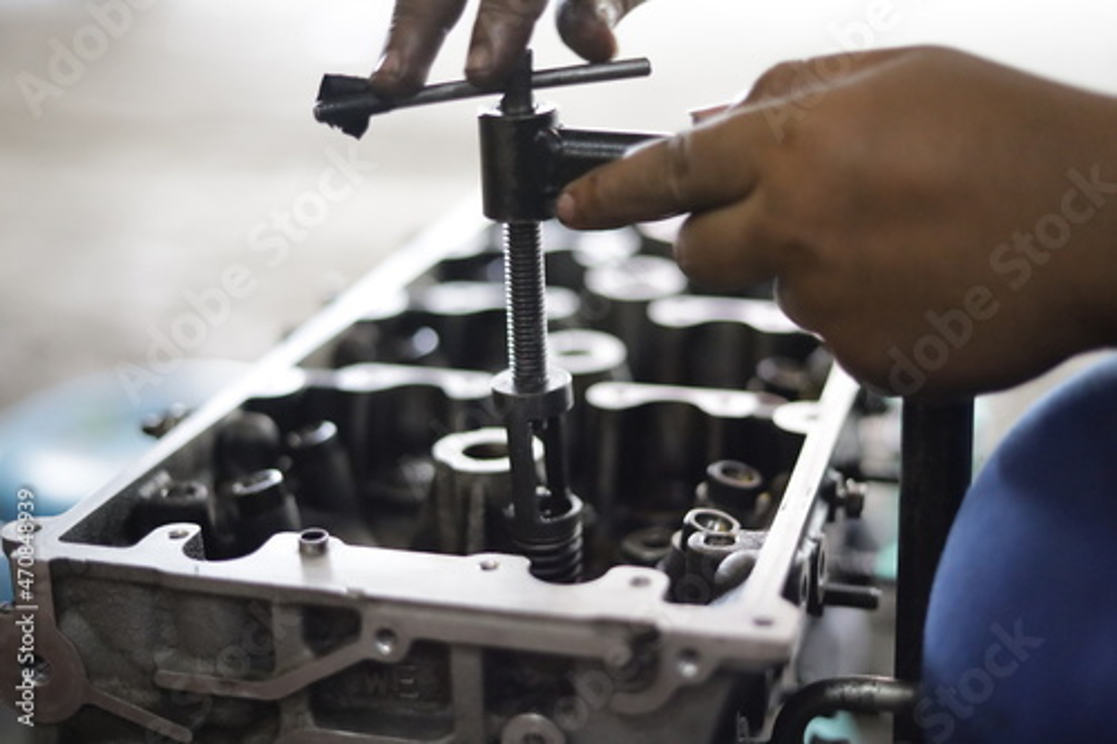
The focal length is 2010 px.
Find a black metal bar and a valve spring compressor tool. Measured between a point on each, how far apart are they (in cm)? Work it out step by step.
Black metal bar: at (459, 90), depth: about 67.4 cm
Valve spring compressor tool: at (521, 208), depth: about 67.1 cm
Gap across the image: about 4.5 cm
Depth gap = 67.4 - 67.1 = 0.3 cm
Straight-line distance = sqrt(gap across the image^2 + depth gap^2) = sqrt(4.5^2 + 0.3^2) = 4.5 cm
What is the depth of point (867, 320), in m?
0.63
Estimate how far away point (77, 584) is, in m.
0.68
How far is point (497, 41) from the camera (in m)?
0.67
